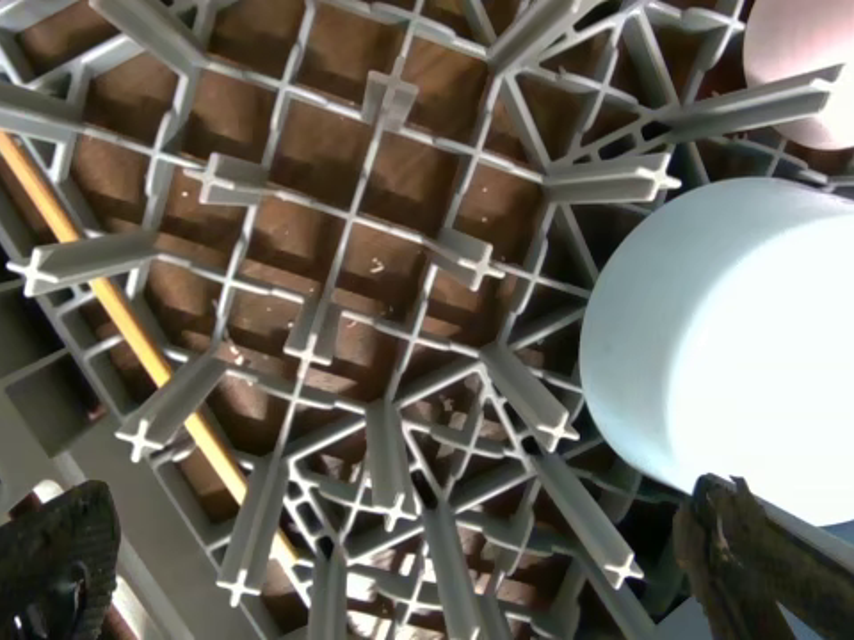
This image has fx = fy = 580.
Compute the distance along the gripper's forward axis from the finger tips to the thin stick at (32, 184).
5.6 inches.
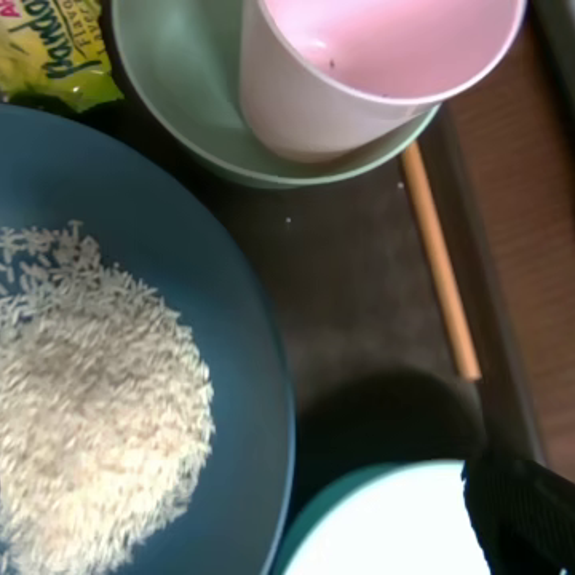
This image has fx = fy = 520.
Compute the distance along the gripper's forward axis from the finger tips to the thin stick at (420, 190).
5.8 inches.
